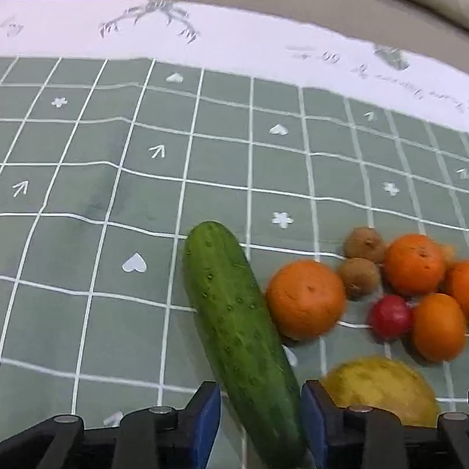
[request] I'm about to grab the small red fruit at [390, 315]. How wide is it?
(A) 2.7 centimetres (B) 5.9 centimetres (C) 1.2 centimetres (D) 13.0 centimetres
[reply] A
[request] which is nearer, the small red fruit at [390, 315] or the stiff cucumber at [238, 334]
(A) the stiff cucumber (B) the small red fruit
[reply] A
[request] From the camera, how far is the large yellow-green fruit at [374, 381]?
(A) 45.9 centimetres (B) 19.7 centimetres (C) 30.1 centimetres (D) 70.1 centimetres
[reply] B
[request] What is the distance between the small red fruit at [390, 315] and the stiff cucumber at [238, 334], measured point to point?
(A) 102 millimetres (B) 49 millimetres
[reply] A
